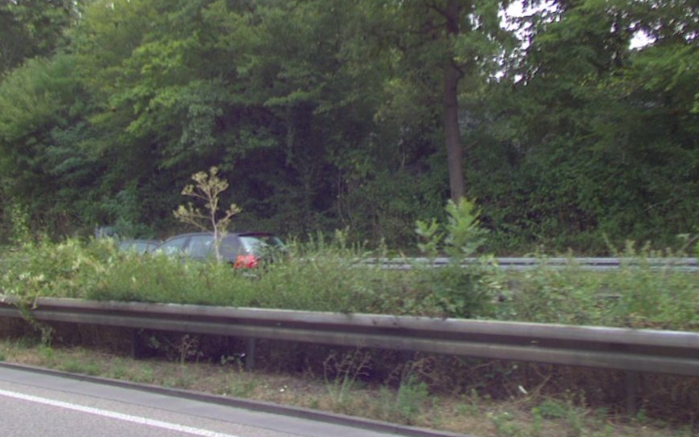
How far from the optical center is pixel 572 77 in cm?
2541

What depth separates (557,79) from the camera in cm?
3103

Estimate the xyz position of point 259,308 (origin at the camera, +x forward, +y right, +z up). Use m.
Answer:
(8.06, -0.93, -0.89)

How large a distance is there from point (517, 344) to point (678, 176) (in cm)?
1758

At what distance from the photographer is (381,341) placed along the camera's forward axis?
7.25 metres

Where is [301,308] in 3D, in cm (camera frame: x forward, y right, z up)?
(799, -48, -87)

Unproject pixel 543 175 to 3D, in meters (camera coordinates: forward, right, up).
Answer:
(24.62, 5.69, 1.22)

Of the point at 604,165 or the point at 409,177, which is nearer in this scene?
the point at 604,165

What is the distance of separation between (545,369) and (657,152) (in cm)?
1794

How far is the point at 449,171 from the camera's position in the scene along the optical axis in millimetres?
27679

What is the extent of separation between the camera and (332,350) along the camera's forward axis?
25.3ft

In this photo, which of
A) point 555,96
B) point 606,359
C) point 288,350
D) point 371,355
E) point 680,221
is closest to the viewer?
point 606,359

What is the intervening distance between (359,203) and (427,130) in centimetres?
500

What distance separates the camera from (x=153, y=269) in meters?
10.1

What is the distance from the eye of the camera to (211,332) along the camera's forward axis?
28.1 ft

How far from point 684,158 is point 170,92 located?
667 inches

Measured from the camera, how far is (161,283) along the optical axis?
30.8ft

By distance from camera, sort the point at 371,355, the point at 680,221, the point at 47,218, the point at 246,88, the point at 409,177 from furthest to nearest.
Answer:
the point at 47,218, the point at 246,88, the point at 409,177, the point at 680,221, the point at 371,355

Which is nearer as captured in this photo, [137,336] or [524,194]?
[137,336]

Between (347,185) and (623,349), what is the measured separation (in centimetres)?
2390

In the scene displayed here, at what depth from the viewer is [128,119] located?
3388 cm

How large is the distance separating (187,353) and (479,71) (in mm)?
17914

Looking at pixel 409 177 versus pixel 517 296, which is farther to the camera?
pixel 409 177
